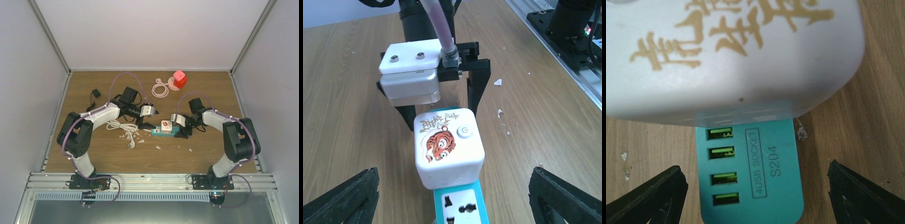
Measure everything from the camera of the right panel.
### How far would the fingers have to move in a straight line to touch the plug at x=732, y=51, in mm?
The plug at x=732, y=51 is located 78mm from the end effector's fingertips.

